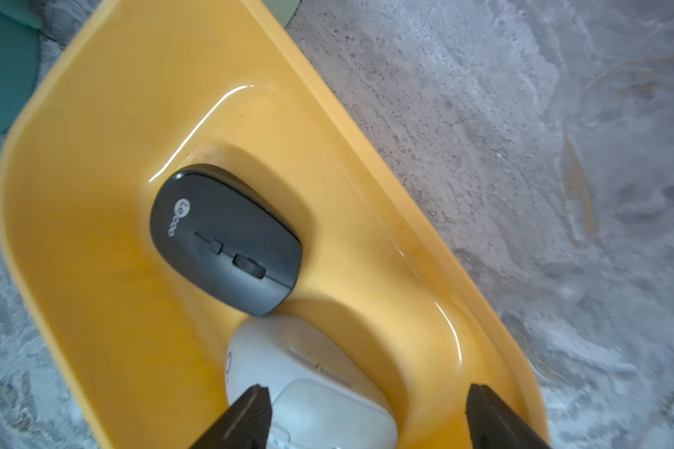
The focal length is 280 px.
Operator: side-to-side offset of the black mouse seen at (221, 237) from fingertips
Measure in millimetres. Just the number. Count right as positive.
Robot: -79
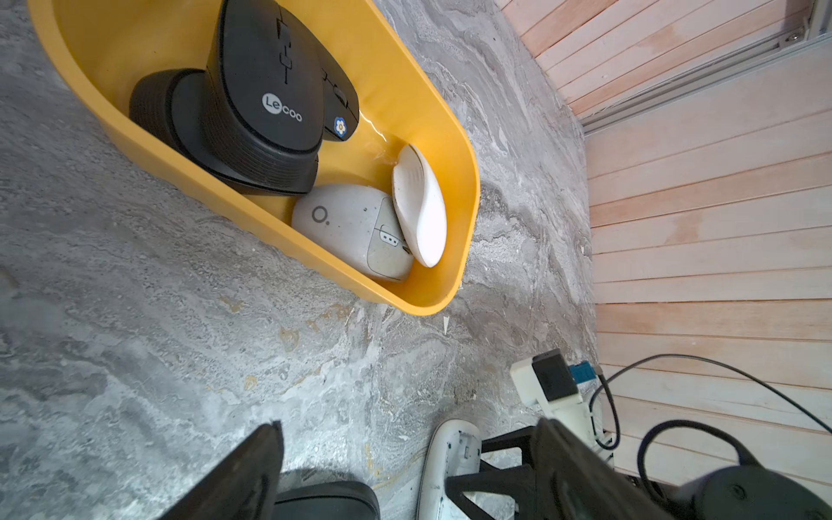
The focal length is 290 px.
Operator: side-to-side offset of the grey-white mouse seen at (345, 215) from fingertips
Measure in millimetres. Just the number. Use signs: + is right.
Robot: -44
